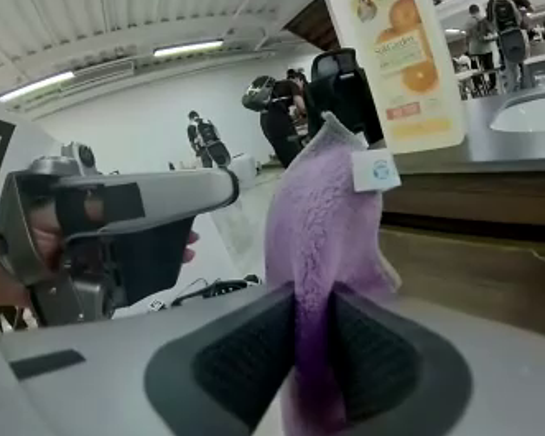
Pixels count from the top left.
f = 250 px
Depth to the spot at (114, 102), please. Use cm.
392.3
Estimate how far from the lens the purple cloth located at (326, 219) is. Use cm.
10.6
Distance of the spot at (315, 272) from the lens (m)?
0.104
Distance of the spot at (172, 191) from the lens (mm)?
149
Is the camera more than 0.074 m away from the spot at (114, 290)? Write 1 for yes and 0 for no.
1
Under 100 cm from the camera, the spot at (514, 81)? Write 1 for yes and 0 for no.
0
